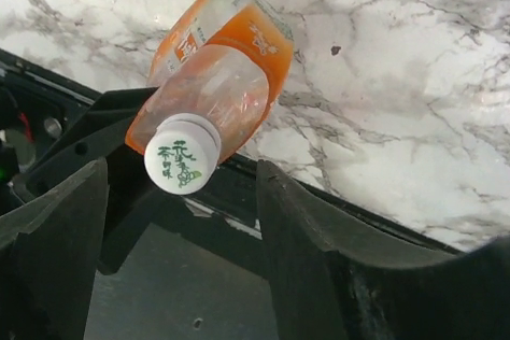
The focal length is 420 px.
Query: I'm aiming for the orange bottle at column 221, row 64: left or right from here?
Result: right
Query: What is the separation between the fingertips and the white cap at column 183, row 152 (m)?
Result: 0.025
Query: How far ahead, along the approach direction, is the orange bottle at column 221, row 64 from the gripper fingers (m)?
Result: 0.073
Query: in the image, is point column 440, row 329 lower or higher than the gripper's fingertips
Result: lower
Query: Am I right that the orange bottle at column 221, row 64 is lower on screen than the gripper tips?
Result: no
